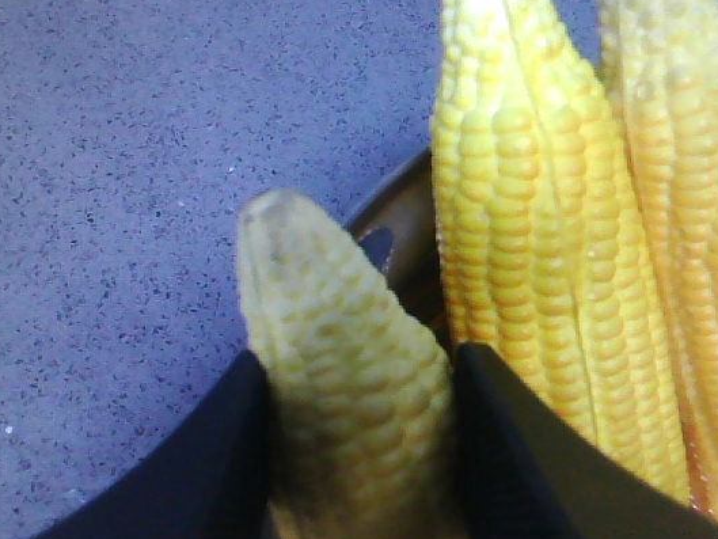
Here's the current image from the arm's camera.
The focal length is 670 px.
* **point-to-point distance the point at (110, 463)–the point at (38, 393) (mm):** 43
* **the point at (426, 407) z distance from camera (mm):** 103
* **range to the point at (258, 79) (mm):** 336
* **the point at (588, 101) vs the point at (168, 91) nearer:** point at (588, 101)
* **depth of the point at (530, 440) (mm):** 87
